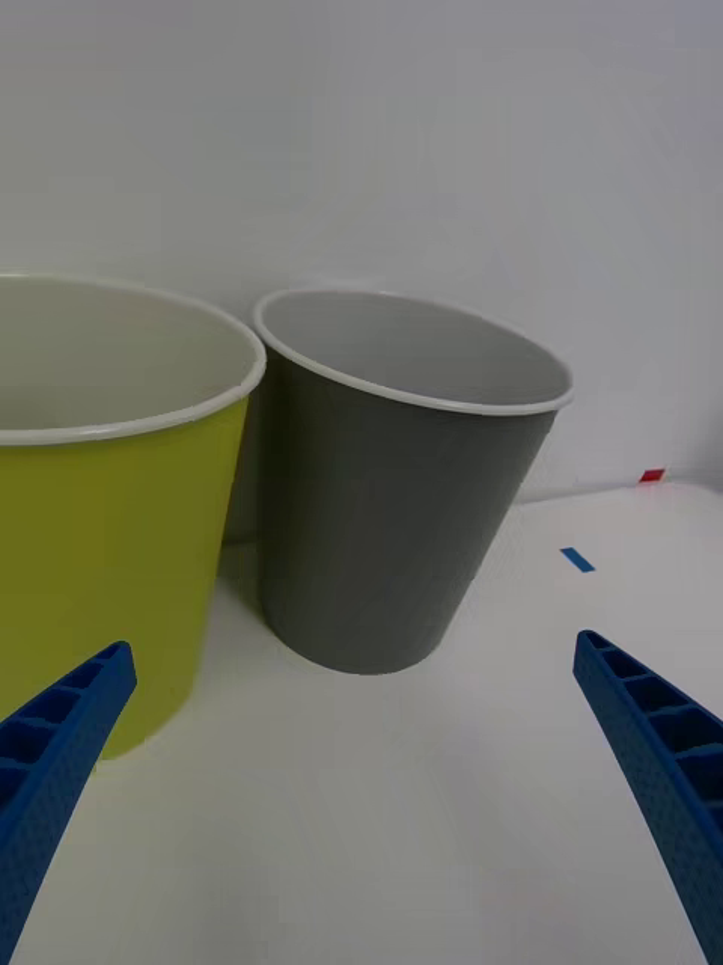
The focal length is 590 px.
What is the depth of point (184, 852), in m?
0.31
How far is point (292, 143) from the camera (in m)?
0.39
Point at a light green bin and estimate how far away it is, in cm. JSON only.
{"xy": [104, 498], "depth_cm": 22.9}
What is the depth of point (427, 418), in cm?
29.8
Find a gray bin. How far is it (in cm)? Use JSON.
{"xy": [398, 513], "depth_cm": 34.1}
